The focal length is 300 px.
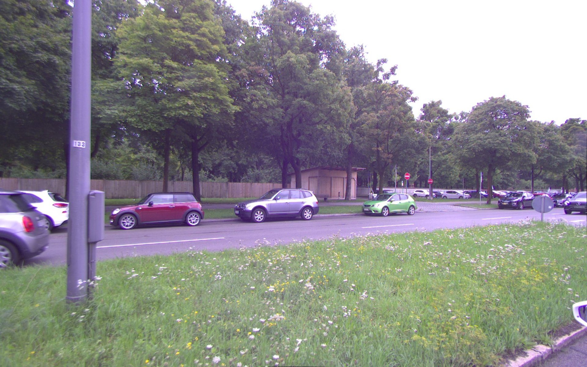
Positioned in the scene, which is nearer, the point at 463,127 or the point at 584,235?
the point at 584,235

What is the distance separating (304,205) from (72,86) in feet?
44.5

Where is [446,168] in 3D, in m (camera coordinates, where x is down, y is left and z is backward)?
(-4.00, -37.54, -75.07)

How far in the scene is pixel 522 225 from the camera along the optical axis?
9.56 m

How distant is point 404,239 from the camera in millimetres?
6956

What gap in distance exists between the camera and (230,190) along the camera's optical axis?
3607 cm

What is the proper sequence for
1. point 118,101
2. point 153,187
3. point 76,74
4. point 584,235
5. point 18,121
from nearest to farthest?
point 76,74 → point 584,235 → point 118,101 → point 18,121 → point 153,187

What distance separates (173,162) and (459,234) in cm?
5783

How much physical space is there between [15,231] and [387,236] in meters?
7.51

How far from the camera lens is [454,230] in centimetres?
863

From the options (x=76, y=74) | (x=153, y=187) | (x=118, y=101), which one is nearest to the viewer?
(x=76, y=74)

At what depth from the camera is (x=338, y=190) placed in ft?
122

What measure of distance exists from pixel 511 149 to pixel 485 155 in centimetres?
269

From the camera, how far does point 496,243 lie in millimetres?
6787

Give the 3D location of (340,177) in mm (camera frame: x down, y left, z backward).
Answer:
(-955, -5596, -37329)

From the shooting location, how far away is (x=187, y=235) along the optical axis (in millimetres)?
9204

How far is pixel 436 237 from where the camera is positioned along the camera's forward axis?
7.02 m

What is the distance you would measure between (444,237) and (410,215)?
1011cm

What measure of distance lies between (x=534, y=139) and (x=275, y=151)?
2600 cm

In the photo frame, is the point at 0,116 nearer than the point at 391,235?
No

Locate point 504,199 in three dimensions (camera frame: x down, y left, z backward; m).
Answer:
(1.28, -19.59, -28.22)

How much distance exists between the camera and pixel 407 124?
2428 cm

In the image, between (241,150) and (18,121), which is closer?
(18,121)
